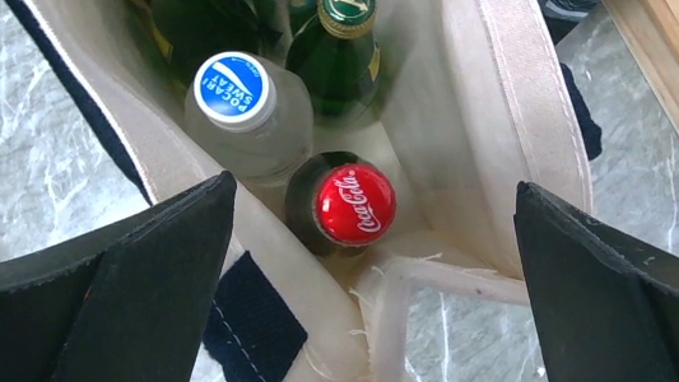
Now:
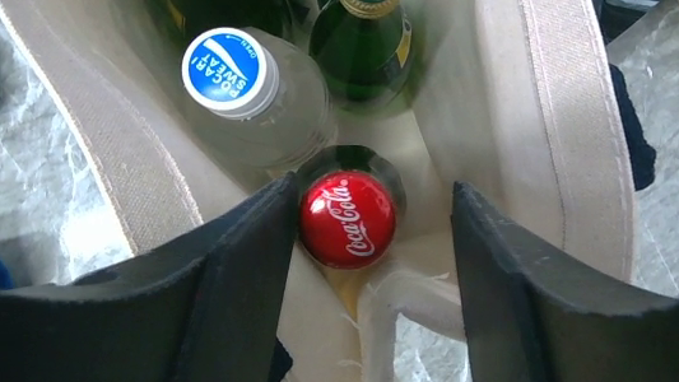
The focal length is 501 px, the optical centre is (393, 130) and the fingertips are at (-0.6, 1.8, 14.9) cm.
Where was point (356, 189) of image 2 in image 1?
[362, 177]
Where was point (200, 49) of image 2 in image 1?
[210, 71]
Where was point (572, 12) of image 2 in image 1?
[527, 23]
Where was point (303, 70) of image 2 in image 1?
[293, 87]
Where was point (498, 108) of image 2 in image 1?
[469, 108]
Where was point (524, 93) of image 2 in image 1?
[491, 92]
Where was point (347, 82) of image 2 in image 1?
[323, 97]
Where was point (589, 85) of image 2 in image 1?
[545, 81]
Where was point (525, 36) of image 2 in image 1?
[489, 45]
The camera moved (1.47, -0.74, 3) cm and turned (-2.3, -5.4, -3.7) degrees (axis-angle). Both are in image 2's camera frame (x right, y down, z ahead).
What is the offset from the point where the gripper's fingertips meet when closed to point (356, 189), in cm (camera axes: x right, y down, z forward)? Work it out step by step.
Match in image 1: (362, 177)
Lens distortion: small
Without the rotation = (362, 177) rotated by (2.3, 5.4, 3.7) degrees = (407, 156)
Parallax in x = 407 − 356 = 51 px
Pixels from centre = 407 − 393 = 14 px
Depth = (focal length × move right − pixels from centre × move ahead) / parallax = (501 × 1.47 − 14 × 3) / 51 = (736.47 − 42) / 51 = 694.47 / 51 = 13.6 cm
Right of the camera = (x − centre x) × depth / focal length = (356 − 393) × 13.6 / 501 = -1.0 cm
Down from the camera = (y − centre y) × depth / focal length = (189 − 130) × 13.6 / 501 = 1.6 cm
Offset = (right, down, depth) − fingertips = (-1.0, 1.6, 13.6) − (-0.6, 1.8, 14.9) = (-0.4, -0.2, -1.3) cm
Is that point where the fingertips would close? maybe
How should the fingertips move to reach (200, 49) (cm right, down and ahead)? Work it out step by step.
Match in image 1: (210, 71)
Lens distortion: small
Without the rotation = (210, 71) rotated by (2.3, 5.4, 3.7) degrees = (266, 43)
Parallax in x = 266 − 200 = 66 px
Pixels from centre = 266 − 393 = -127 px
Depth = (focal length × move right − pixels from centre × move ahead) / parallax = (501 × 1.47 − (-127) × 3) / 66 = (736.47 − (-381)) / 66 = 1117.47 / 66 = 16.9 cm
Right of the camera = (x − centre x) × depth / focal length = (200 − 393) × 16.9 / 501 = -6.5 cm
Down from the camera = (y − centre y) × depth / focal length = (49 − 130) × 16.9 / 501 = -2.7 cm
Offset = (right, down, depth) − fingertips = (-6.5, -2.7, 16.9) − (-0.6, 1.8, 14.9) = (-5.9, -4.5, 2.0) cm
Is that point where the fingertips would close? no
